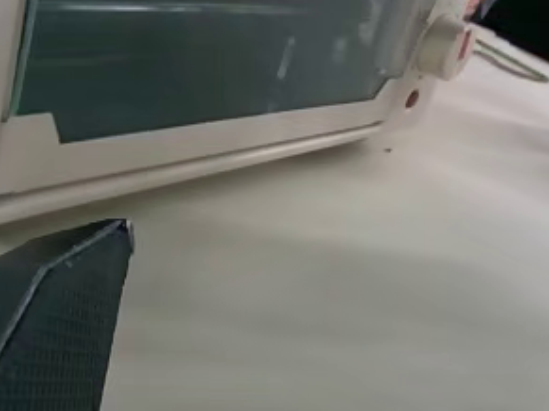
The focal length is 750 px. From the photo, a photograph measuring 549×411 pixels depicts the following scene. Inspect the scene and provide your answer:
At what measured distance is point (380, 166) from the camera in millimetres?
454

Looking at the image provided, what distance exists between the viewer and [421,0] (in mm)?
389

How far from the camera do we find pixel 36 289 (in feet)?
0.242

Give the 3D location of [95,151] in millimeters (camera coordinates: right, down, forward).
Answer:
(-64, -19, 274)

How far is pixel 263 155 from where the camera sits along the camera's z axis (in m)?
0.355

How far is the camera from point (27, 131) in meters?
0.247

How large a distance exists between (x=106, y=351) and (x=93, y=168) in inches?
7.47

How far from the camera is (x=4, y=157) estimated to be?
245mm

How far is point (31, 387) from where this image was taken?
0.232ft

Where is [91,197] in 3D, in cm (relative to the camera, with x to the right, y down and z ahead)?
(-6.7, -0.3, 28.1)

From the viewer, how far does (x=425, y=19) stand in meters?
0.403

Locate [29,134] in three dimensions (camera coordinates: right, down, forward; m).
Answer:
(-0.079, -0.023, 0.248)

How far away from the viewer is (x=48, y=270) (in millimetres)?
77
